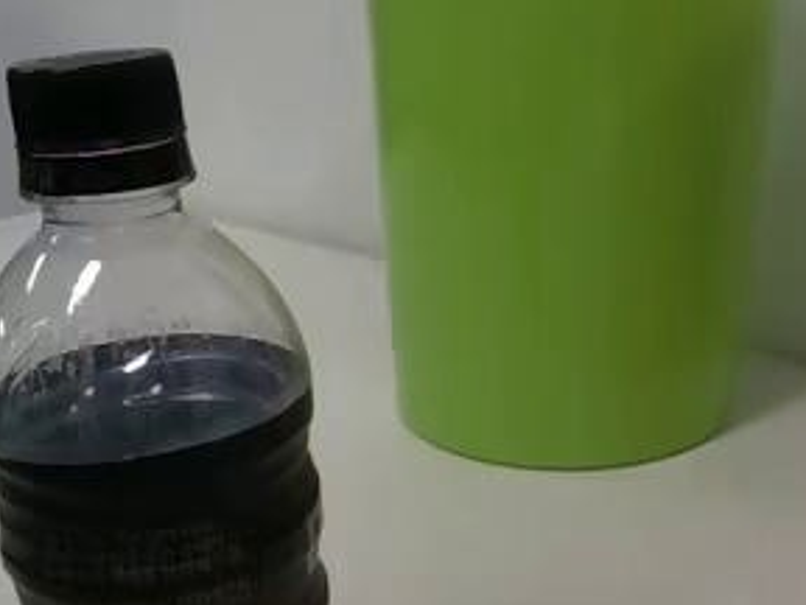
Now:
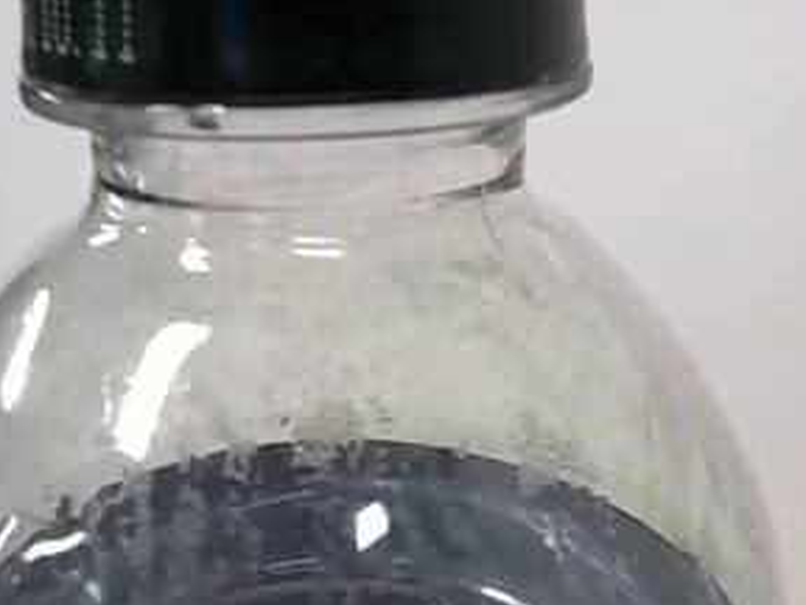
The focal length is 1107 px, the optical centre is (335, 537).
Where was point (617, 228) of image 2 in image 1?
out of view
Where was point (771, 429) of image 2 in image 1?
out of view
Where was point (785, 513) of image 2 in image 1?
out of view
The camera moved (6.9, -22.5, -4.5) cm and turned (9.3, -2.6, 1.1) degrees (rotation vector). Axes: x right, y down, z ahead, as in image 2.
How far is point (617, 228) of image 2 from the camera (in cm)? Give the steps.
In image 1: out of view, so can't triangulate
Depth by eye ≈ 45.2 cm
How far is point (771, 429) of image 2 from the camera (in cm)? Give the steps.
In image 1: out of view, so can't triangulate
Depth by eye ≈ 42.5 cm
